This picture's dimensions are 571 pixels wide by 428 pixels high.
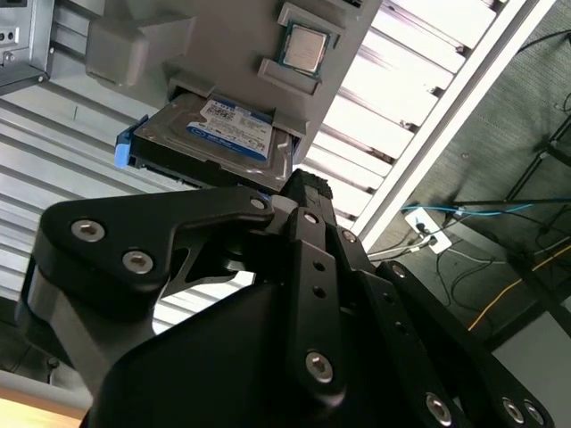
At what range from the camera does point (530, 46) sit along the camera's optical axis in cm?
105.9

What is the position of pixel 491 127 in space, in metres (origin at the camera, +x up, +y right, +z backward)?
(0.289, 0.701, -1.187)

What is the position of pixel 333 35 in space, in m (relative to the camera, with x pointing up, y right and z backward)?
(0.151, 0.042, -0.300)

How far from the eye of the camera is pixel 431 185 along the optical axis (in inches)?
51.42

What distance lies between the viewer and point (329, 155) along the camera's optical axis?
14.80 inches

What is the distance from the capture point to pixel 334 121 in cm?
35.6

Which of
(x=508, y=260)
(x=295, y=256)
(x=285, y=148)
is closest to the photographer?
(x=295, y=256)

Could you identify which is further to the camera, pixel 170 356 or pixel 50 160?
pixel 50 160

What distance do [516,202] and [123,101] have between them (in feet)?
4.03

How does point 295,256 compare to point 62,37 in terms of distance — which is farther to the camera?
point 62,37

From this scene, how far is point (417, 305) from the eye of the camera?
105 millimetres

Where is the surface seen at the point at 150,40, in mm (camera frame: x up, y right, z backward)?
(107, -83, -218)

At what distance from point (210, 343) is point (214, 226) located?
3.8 centimetres

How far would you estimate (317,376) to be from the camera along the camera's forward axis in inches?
2.45

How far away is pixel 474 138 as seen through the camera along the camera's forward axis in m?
1.21

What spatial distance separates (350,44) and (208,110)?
0.455ft

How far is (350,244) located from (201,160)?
0.12 m

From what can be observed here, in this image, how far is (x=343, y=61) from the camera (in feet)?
1.05

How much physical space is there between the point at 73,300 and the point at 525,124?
1.43 m

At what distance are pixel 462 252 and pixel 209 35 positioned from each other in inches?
55.96

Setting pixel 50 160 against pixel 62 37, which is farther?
pixel 50 160

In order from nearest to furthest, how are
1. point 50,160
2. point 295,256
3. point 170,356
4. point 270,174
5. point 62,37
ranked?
point 170,356 → point 295,256 → point 270,174 → point 62,37 → point 50,160

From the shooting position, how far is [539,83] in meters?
1.11
